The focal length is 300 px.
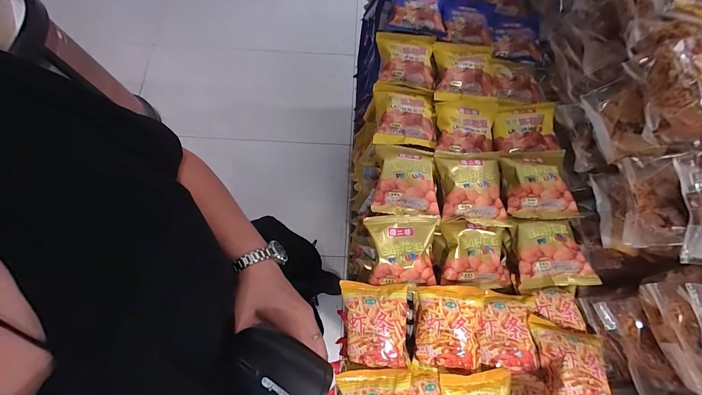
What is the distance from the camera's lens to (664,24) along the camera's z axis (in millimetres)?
288

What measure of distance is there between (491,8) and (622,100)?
0.233m

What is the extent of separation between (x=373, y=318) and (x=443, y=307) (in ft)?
0.256

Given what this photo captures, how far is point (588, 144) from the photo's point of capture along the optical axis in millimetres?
367

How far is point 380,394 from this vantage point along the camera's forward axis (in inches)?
11.37

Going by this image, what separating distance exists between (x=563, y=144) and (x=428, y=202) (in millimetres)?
197

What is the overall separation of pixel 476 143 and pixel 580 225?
0.162m

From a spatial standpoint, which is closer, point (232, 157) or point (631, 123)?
point (631, 123)

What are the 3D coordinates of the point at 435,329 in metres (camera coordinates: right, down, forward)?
(0.091, 0.141, 0.317)

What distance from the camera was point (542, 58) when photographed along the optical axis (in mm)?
432

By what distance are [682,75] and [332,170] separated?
132.8 centimetres

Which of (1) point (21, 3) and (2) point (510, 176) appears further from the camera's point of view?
(1) point (21, 3)

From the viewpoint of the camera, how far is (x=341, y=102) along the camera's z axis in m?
1.740

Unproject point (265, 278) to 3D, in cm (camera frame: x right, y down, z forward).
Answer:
(-9.9, 9.4, 34.4)

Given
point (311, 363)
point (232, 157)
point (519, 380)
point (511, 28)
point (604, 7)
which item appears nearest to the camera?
point (311, 363)

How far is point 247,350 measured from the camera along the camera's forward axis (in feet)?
0.894

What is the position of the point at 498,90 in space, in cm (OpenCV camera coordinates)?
(20.1, -14.6, 40.6)

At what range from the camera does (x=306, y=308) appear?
33.1 cm

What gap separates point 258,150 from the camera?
1.555m

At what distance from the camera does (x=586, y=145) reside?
36.8 cm

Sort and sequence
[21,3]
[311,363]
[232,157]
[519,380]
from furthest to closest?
[232,157]
[21,3]
[519,380]
[311,363]

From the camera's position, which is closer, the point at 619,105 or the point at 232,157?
the point at 619,105

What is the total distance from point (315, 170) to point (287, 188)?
0.190m
